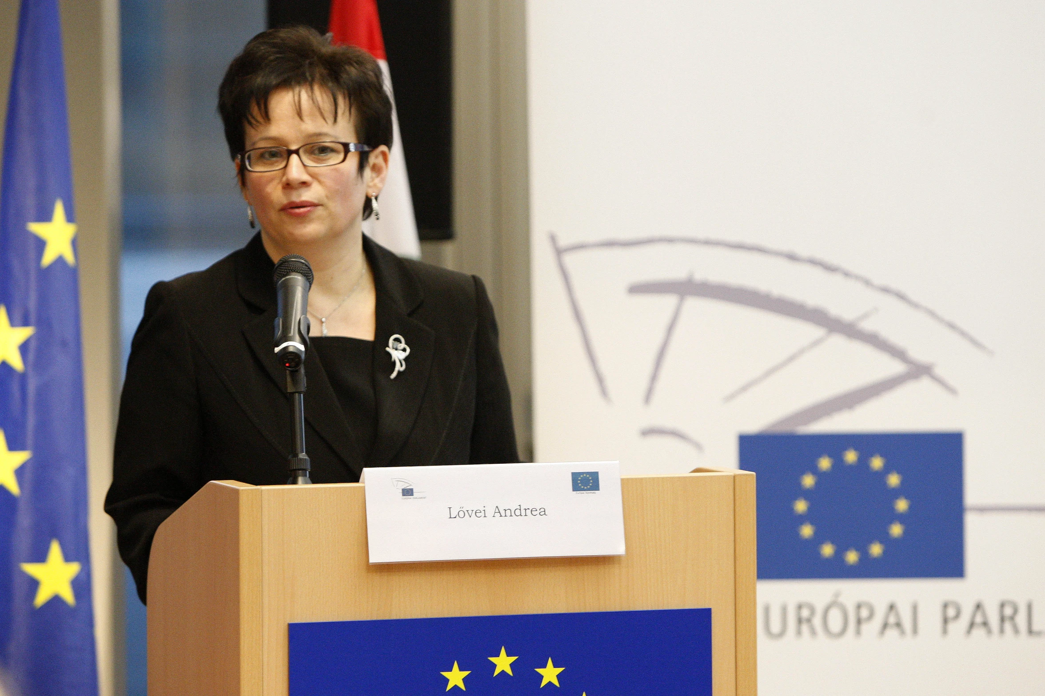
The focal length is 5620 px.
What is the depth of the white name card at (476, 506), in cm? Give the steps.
Edges: (366, 518), (623, 509)
Real size across the view ≈ 29.5 cm
Size in the image = √((623 - 366)² + (518 - 509)²) = 257 px
Depth = focal length · real size / size in the image = 5620 · 29.5 / 257 = 645.1 cm
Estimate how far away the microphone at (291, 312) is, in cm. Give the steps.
Edges: (293, 254), (293, 370)
Real size across the view ≈ 13.6 cm
Size in the image = 370 - 254 = 116 px
Depth = focal length · real size / size in the image = 5620 · 13.6 / 116 = 658.9 cm
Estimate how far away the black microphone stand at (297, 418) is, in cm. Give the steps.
Edges: (298, 367), (301, 484)
Real size across the view ≈ 13.7 cm
Size in the image = √((301 - 298)² + (484 - 367)²) = 117 px
Depth = focal length · real size / size in the image = 5620 · 13.7 / 117 = 658.1 cm
